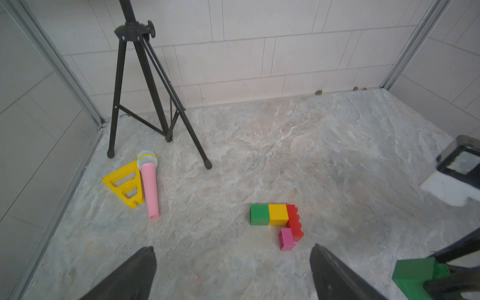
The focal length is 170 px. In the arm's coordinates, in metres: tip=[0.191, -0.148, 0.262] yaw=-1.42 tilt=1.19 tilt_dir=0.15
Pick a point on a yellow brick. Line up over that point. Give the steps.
Yellow brick: pixel (277, 209)
Going straight down, the gripper lands at: (233, 293)
Error right in the picture ≈ 0.092 m
Error up in the picture ≈ 0.128 m
Picture right, in the arm's axes = (cos(yaw), sin(yaw)) = (cos(-1.42), sin(-1.42)) = (0.150, -0.989)
Picture up, in the arm's axes = (-sin(yaw), cos(yaw)) = (0.989, 0.150)
Move = error right · picture right + error up · picture up = 0.092 · (0.150, -0.989) + 0.128 · (0.989, 0.150) = (0.140, -0.072) m
Target = tip + move = (0.191, -0.148) + (0.140, -0.072) = (0.331, -0.220) m
Length of the move = √(0.140² + (-0.072)²) = 0.157 m
Lined up to begin with (within 0.02 m)? 0.157 ≥ 0.02, so no
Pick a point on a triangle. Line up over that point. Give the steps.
Triangle: pixel (127, 186)
Going straight down, the gripper lands at: (233, 293)
Error right in the picture ≈ -0.259 m
Error up in the picture ≈ 0.197 m
Picture right, in the arm's axes = (cos(yaw), sin(yaw)) = (cos(-1.42), sin(-1.42)) = (0.150, -0.989)
Picture up, in the arm's axes = (-sin(yaw), cos(yaw)) = (0.989, 0.150)
Move = error right · picture right + error up · picture up = -0.259 · (0.150, -0.989) + 0.197 · (0.989, 0.150) = (0.156, 0.286) m
Target = tip + move = (0.191, -0.148) + (0.156, 0.286) = (0.347, 0.138) m
Length of the move = √(0.156² + 0.286²) = 0.326 m
Lined up to begin with (within 0.02 m)? 0.326 ≥ 0.02, so no
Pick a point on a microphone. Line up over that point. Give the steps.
Microphone: pixel (147, 160)
Going straight down, the gripper lands at: (233, 293)
Error right in the picture ≈ -0.219 m
Error up in the picture ≈ 0.253 m
Picture right, in the arm's axes = (cos(yaw), sin(yaw)) = (cos(-1.42), sin(-1.42)) = (0.150, -0.989)
Picture up, in the arm's axes = (-sin(yaw), cos(yaw)) = (0.989, 0.150)
Move = error right · picture right + error up · picture up = -0.219 · (0.150, -0.989) + 0.253 · (0.989, 0.150) = (0.217, 0.255) m
Target = tip + move = (0.191, -0.148) + (0.217, 0.255) = (0.408, 0.107) m
Length of the move = √(0.217² + 0.255²) = 0.335 m
Lined up to begin with (within 0.02 m)? 0.335 ≥ 0.02, so no
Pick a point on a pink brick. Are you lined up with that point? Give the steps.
Pink brick: pixel (285, 236)
Going straight down, the gripper lands at: (233, 293)
Error right in the picture ≈ 0.099 m
Error up in the picture ≈ 0.078 m
Picture right, in the arm's axes = (cos(yaw), sin(yaw)) = (cos(-1.42), sin(-1.42)) = (0.150, -0.989)
Picture up, in the arm's axes = (-sin(yaw), cos(yaw)) = (0.989, 0.150)
Move = error right · picture right + error up · picture up = 0.099 · (0.150, -0.989) + 0.078 · (0.989, 0.150) = (0.092, -0.086) m
Target = tip + move = (0.191, -0.148) + (0.092, -0.086) = (0.283, -0.234) m
Length of the move = √(0.092² + (-0.086)²) = 0.126 m
Lined up (within 0.02 m)? 0.126 ≥ 0.02, so no
